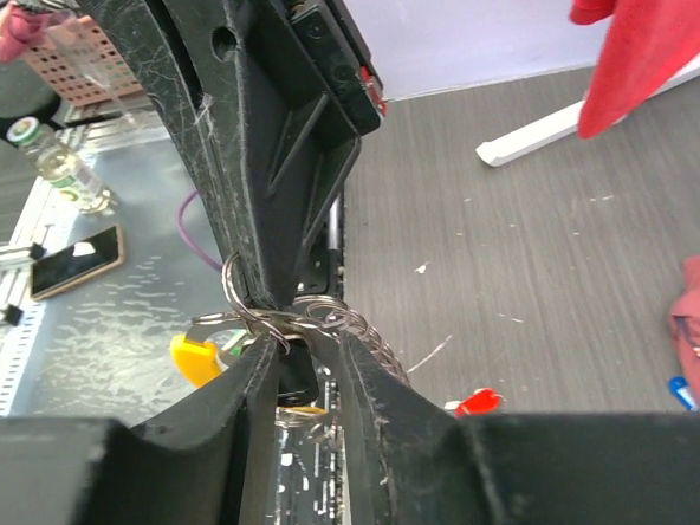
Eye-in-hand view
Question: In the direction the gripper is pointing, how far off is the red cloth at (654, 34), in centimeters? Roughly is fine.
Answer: 31 cm

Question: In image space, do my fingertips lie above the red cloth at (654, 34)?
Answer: no

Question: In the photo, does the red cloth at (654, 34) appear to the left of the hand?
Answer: no

